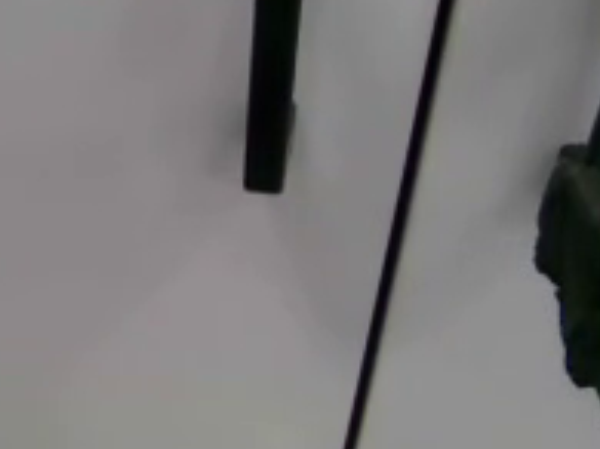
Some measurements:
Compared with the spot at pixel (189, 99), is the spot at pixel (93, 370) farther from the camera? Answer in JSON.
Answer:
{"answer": true}
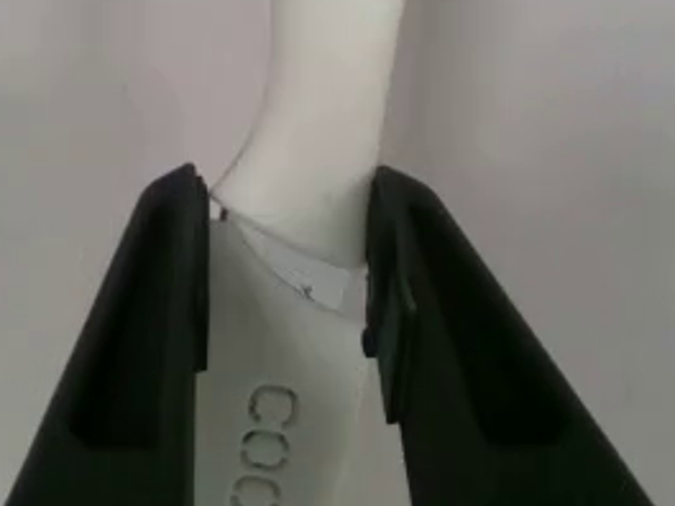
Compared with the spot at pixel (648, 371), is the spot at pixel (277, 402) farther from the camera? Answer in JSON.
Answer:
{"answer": false}
